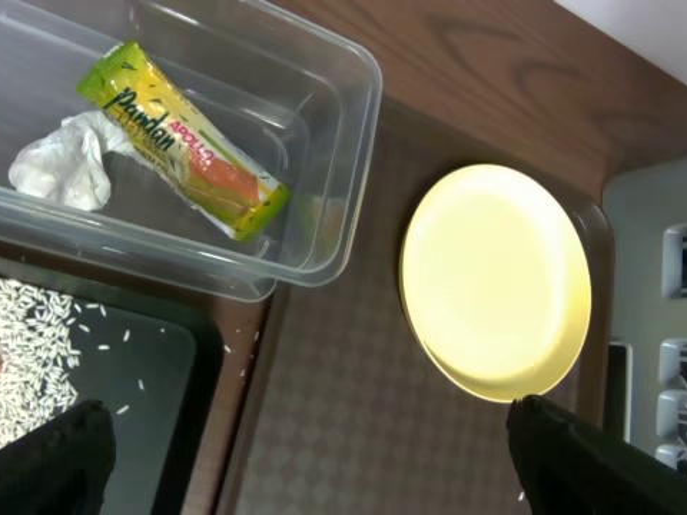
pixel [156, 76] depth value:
10.2 inches
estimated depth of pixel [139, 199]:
11.0 inches
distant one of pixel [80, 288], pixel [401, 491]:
pixel [401, 491]
